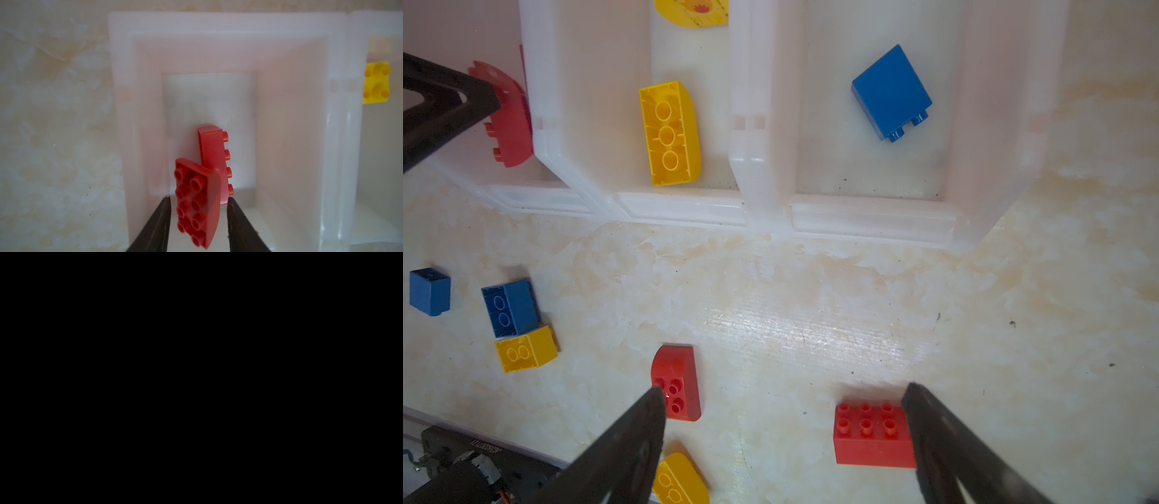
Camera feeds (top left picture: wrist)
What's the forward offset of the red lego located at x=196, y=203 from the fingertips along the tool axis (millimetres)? 6
